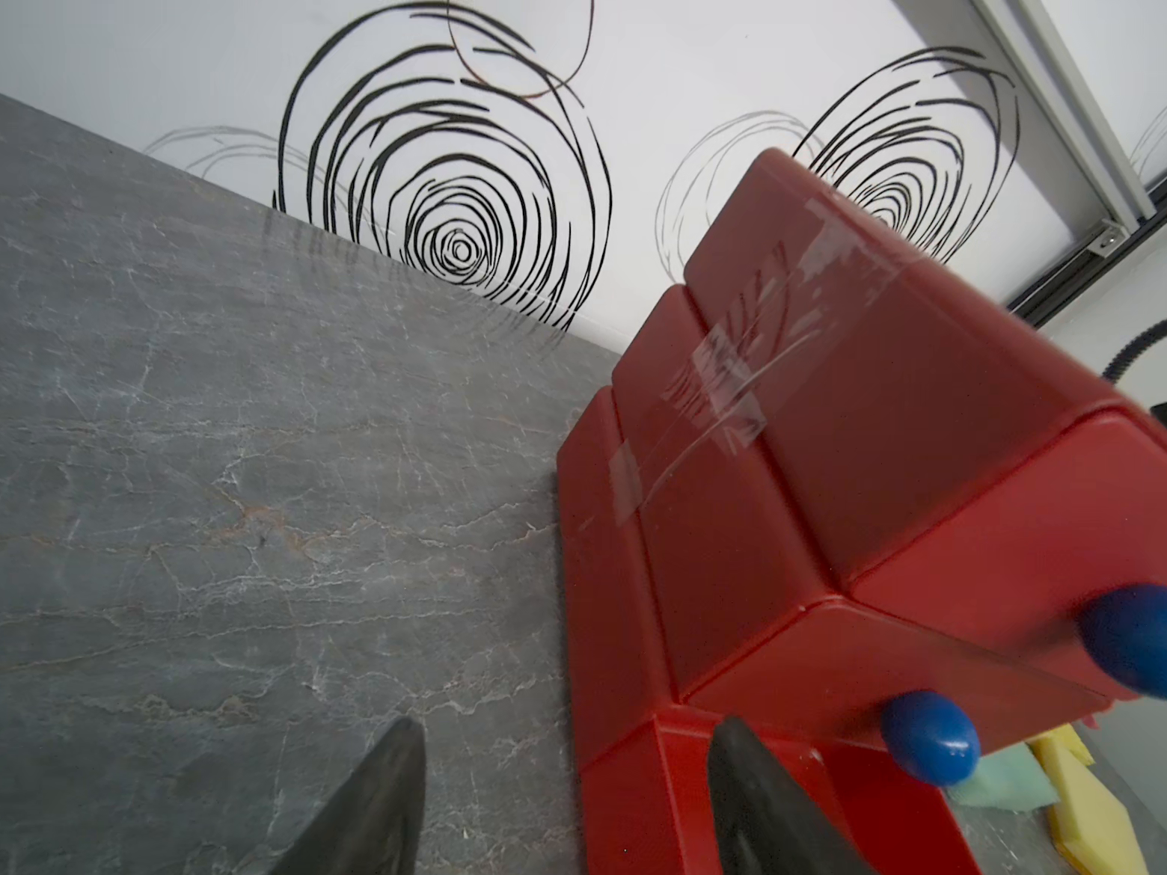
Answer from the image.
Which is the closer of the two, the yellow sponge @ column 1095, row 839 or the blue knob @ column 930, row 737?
blue knob
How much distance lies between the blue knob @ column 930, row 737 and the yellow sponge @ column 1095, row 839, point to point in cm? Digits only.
40.3
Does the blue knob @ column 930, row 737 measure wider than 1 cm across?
Yes.
